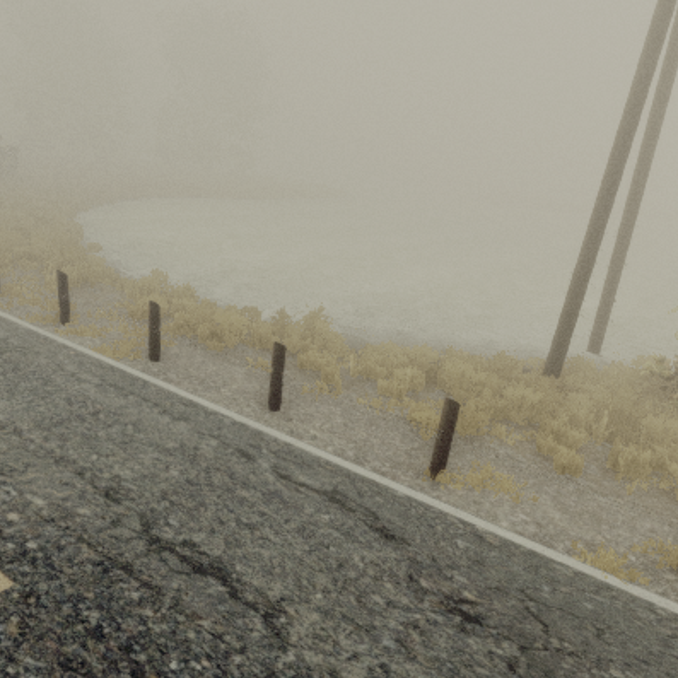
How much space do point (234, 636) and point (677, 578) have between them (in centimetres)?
443

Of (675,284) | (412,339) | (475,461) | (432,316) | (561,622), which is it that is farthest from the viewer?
(675,284)

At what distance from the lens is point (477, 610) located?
14.5 feet

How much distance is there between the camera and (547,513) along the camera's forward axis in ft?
20.8

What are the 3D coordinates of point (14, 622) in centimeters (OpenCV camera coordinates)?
(-229, 200, 352)

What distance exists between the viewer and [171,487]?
17.5 ft

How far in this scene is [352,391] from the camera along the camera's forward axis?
8.90 meters

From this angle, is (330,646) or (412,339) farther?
(412,339)

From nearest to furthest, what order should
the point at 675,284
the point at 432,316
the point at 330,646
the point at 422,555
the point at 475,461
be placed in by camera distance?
the point at 330,646 < the point at 422,555 < the point at 475,461 < the point at 432,316 < the point at 675,284

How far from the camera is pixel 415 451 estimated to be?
7.29m

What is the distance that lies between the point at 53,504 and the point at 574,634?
4.60m

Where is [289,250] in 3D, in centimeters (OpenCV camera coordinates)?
(-219, -369, 2324)

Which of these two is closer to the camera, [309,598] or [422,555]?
[309,598]

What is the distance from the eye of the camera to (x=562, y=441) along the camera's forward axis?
798 cm

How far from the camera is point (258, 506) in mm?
5287

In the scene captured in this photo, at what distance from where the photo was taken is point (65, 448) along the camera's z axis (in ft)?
18.7

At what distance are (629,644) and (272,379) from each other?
4.94 meters

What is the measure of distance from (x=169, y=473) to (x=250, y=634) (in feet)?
7.37

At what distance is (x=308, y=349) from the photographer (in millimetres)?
10360
